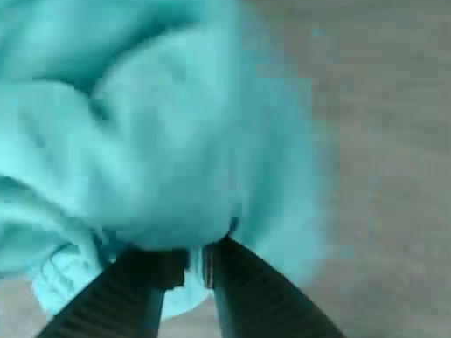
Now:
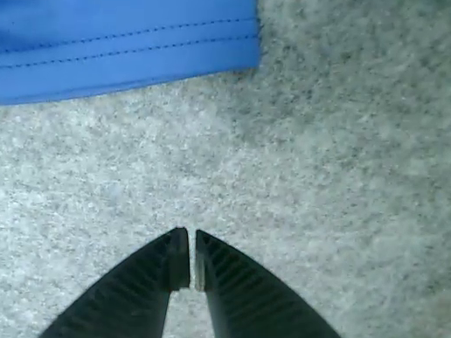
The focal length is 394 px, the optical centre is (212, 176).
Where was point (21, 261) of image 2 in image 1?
out of view
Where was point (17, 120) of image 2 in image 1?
out of view
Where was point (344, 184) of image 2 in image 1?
hidden
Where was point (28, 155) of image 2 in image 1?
out of view
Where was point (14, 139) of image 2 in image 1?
out of view
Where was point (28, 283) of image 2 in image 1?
out of view
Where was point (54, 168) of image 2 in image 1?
out of view
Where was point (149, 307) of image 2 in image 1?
on the gripper
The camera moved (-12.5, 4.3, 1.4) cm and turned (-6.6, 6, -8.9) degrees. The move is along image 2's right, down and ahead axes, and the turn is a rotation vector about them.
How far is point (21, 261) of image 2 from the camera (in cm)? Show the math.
Match in image 1: out of view, so can't triangulate
Estimated depth: about 19.0 cm
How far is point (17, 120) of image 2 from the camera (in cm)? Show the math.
Match in image 1: out of view, so can't triangulate
Estimated depth: about 15.5 cm
